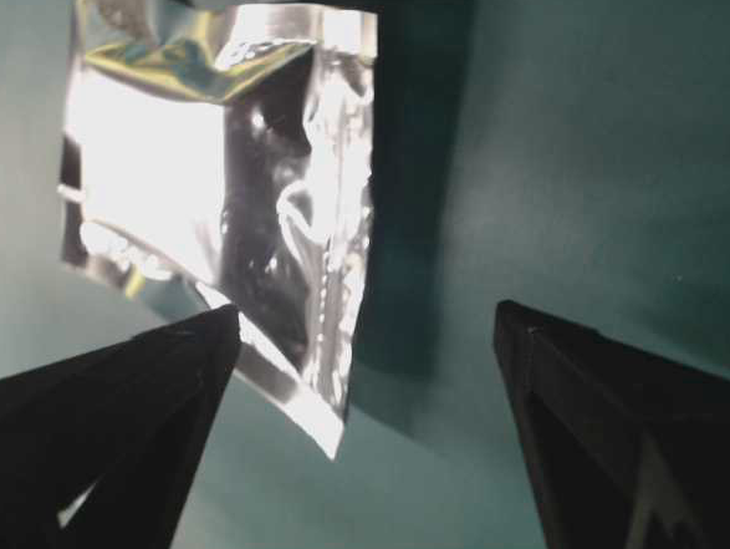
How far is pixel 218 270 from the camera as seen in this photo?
10.20 inches

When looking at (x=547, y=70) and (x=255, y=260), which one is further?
(x=255, y=260)

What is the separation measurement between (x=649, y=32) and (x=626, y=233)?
0.04 m

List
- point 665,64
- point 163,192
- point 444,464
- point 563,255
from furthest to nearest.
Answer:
point 163,192, point 444,464, point 563,255, point 665,64

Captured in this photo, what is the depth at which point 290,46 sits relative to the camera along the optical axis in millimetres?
223

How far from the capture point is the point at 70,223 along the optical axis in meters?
0.33

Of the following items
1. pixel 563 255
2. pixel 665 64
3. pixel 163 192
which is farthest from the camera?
pixel 163 192

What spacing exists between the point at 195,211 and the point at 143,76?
2.00 inches

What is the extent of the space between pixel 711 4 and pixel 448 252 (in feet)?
0.27

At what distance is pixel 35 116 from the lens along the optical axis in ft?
1.20

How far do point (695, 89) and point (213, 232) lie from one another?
6.01 inches

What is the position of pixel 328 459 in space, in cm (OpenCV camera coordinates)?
(-1.1, 5.9, 25.5)

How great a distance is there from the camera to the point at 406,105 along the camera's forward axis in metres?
0.21

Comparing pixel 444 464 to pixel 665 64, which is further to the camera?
pixel 444 464

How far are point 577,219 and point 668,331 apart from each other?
0.03 meters

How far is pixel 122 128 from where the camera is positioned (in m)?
0.28

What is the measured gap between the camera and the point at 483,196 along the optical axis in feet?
0.64

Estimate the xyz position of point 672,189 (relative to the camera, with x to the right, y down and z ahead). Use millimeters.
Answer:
(61, -17, 161)

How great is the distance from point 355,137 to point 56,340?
0.24 m

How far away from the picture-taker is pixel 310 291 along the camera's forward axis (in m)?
0.23

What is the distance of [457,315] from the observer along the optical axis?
0.21m

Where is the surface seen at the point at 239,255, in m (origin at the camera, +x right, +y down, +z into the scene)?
(-0.039, -0.006, 0.252)

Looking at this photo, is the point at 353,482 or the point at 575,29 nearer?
the point at 575,29
